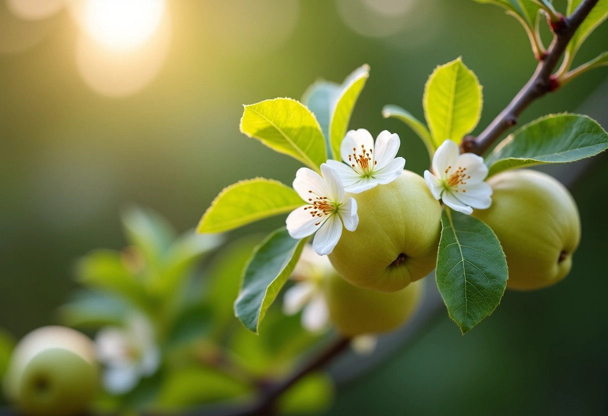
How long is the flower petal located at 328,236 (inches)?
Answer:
0.7 in or so.
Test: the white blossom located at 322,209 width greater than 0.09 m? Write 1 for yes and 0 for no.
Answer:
0
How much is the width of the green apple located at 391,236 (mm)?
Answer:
Around 51 mm, I'd say.
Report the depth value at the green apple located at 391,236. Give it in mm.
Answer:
Somewhere near 291 mm.
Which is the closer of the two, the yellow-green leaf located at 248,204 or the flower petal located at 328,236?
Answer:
The flower petal, I think.
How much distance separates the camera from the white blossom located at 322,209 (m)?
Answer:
Close to 0.305 m.
